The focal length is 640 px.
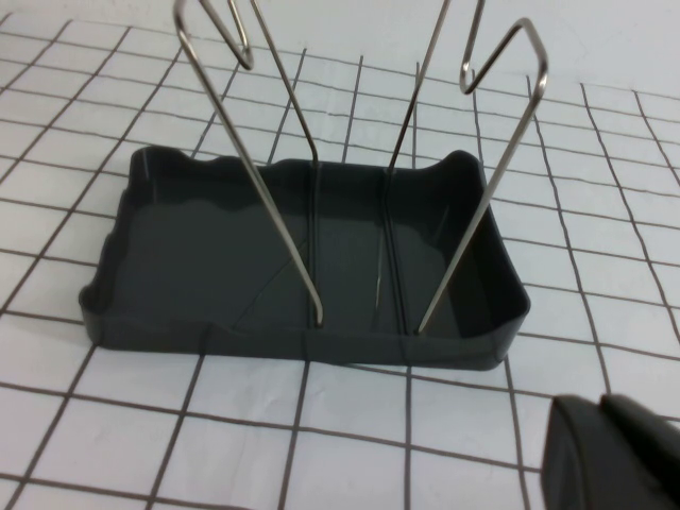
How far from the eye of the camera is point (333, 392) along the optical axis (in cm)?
32.8

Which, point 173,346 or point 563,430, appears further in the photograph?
point 173,346

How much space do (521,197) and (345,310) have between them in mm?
183

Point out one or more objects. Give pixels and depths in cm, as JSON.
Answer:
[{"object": "rack", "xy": [309, 267], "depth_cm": 38.8}]

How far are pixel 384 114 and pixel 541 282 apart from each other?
0.659 ft

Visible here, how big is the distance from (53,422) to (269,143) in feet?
0.829

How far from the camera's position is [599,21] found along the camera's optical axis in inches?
22.57

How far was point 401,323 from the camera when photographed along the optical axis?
14.38 inches

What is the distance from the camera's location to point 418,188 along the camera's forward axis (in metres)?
0.434

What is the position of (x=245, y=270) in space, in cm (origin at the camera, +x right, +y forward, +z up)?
(-5.4, 37.8, -0.1)

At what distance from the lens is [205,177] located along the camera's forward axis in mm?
424

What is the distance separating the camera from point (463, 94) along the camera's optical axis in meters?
0.558

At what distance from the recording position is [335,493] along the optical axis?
290 mm

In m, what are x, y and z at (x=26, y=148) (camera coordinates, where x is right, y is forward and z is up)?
(-0.204, 0.426, 0.079)

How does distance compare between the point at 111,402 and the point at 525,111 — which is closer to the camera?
the point at 111,402

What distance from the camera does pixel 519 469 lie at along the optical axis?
31.1cm

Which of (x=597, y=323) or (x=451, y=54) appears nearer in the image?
(x=597, y=323)

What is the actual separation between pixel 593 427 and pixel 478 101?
50.2 centimetres
